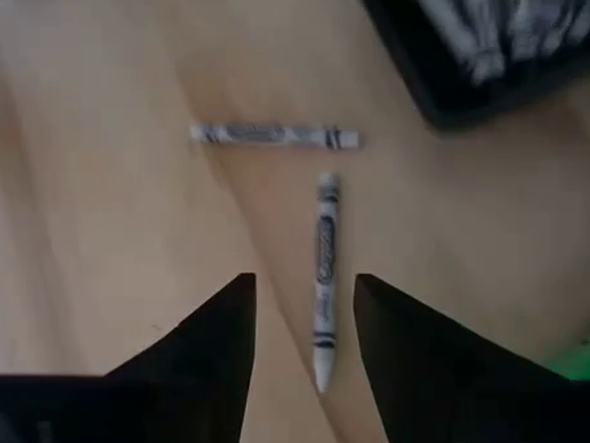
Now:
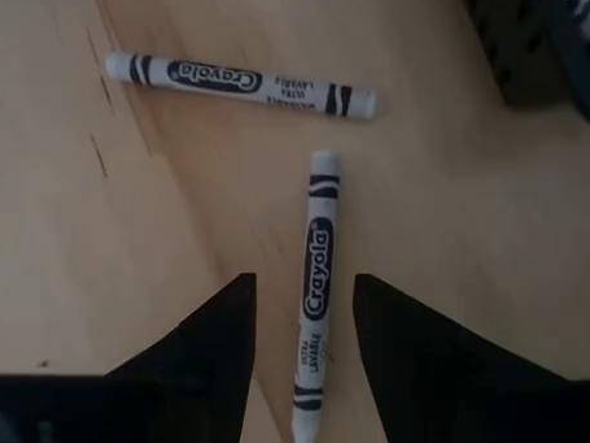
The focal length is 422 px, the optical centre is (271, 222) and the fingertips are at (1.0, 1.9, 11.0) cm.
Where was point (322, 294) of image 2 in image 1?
[329, 266]
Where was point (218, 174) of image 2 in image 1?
[263, 195]
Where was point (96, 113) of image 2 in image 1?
[187, 167]
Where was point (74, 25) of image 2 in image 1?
[172, 109]
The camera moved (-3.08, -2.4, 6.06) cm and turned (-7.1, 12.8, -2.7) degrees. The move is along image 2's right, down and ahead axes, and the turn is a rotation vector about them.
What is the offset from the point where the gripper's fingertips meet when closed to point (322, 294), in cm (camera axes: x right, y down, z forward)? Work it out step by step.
In image 1: (329, 266)
Lens distortion: small
Without the rotation = (329, 266) rotated by (7.1, -12.8, 2.7) degrees = (233, 214)
Shift in x = 233 - 322 = -89 px
Pixels from centre = 233 - 271 = -38 px
Depth = (focal length * move right - pixels from centre * move ahead) / shift = (422 * (-3.08) - (-38) * 6.06) / (-89) = (-1299.76 - (-230.28)) / (-89) = -1069.48 / (-89) = 12.0 cm
Right of the camera = (x - centre x) * depth / focal length = (322 - 271) * 12.0 / 422 = 1.5 cm
Down from the camera = (y - centre y) * depth / focal length = (294 - 222) * 12.0 / 422 = 2.0 cm
Offset = (right, down, depth) - fingertips = (1.5, 2.0, 12.0) - (1.0, 1.9, 11.0) = (0.5, 0.1, 1.0) cm
Between the fingers? maybe
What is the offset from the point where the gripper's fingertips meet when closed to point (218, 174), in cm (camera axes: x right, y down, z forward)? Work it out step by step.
In image 1: (263, 195)
Lens distortion: small
Without the rotation = (263, 195) rotated by (7.1, -12.8, 2.7) degrees = (168, 137)
Shift in x = 168 - 218 = -50 px
Pixels from centre = 168 - 271 = -103 px
Depth = (focal length * move right - pixels from centre * move ahead) / shift = (422 * (-3.08) - (-103) * 6.06) / (-50) = (-1299.76 - (-624.18)) / (-50) = -675.58 / (-50) = 13.5 cm
Right of the camera = (x - centre x) * depth / focal length = (218 - 271) * 13.5 / 422 = -1.7 cm
Down from the camera = (y - centre y) * depth / focal length = (174 - 222) * 13.5 / 422 = -1.5 cm
Offset = (right, down, depth) - fingertips = (-1.7, -1.5, 13.5) - (1.0, 1.9, 11.0) = (-2.7, -3.4, 2.5) cm
Between the fingers? no
